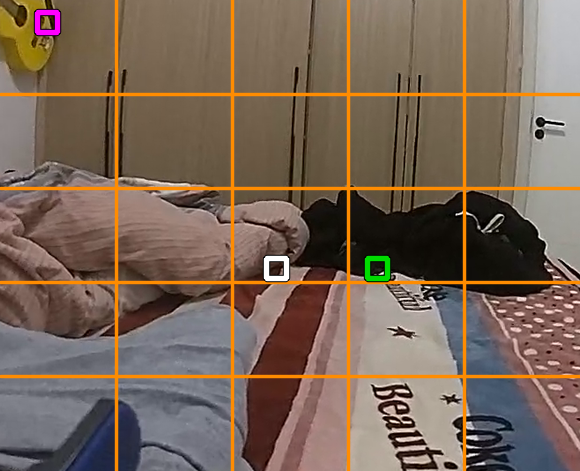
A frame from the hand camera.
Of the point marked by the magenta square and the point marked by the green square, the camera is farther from the point marked by the magenta square.
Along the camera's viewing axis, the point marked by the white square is 4.2 feet out.
